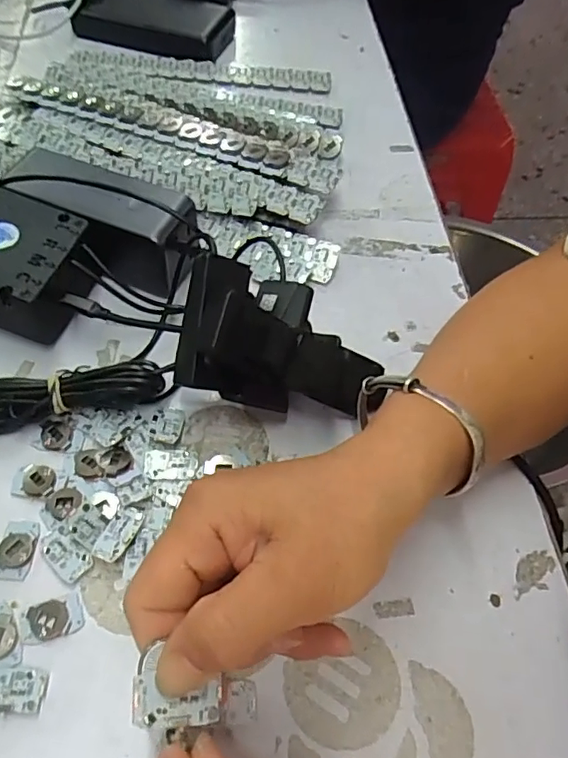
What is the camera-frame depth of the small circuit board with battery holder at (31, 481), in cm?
30.0
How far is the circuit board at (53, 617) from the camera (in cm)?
26.4
